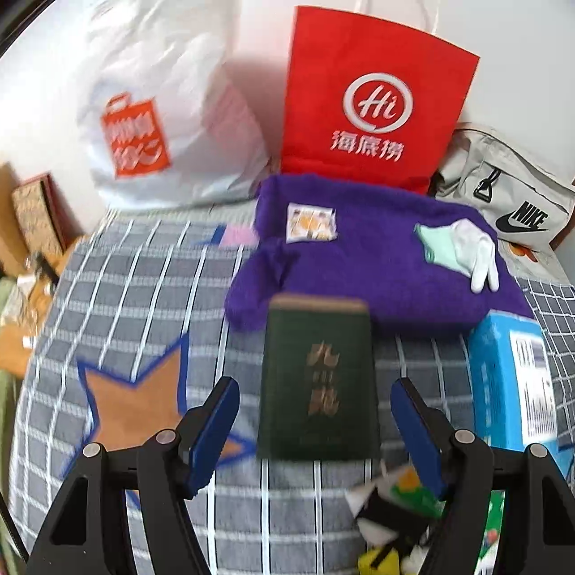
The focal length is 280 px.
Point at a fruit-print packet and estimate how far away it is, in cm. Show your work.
Position in the image: (311, 223)
Opposite edges: (286, 223), (336, 223)
Size in the image = 336 - 286 = 50 px
Physical size ≈ 6.3 cm
Distance = focal length × physical size / size in the image = 280 × 6.3 / 50 = 35.3 cm
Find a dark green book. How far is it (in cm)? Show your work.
Position in the image: (317, 376)
Opposite edges: (261, 376), (375, 382)
Size in the image = √((375 - 261)² + (382 - 376)²) = 114 px
Physical size ≈ 7.6 cm
Distance = focal length × physical size / size in the image = 280 × 7.6 / 114 = 18.7 cm
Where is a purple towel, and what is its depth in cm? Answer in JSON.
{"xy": [364, 273], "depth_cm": 30.3}
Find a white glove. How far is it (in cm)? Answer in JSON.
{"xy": [476, 249], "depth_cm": 30.8}
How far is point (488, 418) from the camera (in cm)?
21.0
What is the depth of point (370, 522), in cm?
15.3
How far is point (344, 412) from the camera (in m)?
0.17
